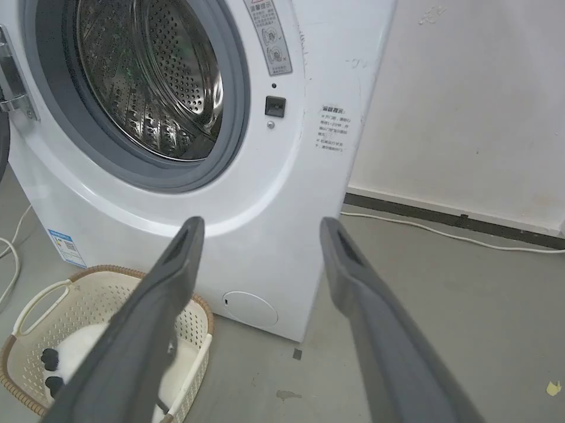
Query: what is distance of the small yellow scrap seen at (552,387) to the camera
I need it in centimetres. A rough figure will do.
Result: 59 centimetres from the camera.
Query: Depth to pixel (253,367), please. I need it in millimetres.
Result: 563 millimetres.
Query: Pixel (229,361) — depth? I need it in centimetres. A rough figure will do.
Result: Looks like 56 centimetres.
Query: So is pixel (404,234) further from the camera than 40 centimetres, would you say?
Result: yes
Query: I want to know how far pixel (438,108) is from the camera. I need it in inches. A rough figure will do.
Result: 30 inches, roughly.
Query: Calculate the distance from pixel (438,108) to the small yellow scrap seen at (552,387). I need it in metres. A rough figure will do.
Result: Close to 0.65 metres.
